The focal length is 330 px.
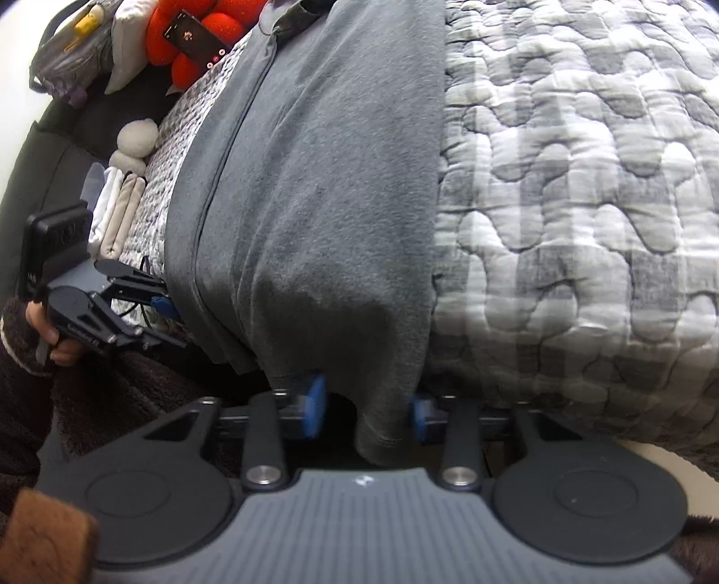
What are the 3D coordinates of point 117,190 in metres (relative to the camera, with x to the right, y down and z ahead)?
(-0.502, -0.221, 0.527)

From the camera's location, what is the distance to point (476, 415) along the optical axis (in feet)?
0.264

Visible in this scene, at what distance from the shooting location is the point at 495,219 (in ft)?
0.335

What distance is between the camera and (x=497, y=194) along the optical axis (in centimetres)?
10.3

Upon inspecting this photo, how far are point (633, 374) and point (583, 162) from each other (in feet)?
0.228

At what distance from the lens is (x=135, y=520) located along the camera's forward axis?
1.34 inches

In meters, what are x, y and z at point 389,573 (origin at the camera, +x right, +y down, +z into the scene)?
(0.004, 0.035, 0.032)

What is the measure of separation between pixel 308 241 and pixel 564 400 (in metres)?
0.125

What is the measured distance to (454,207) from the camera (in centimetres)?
11.2

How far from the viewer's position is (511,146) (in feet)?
0.337

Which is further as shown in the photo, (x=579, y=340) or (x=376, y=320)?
(x=376, y=320)

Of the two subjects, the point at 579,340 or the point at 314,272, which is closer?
the point at 579,340

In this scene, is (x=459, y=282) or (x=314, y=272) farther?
(x=314, y=272)

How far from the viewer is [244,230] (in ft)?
0.594

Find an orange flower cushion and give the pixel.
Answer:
[210, 27]

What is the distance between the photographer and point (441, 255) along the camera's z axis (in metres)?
0.112

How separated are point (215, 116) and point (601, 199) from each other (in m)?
0.326

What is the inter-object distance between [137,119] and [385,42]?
83.9 centimetres
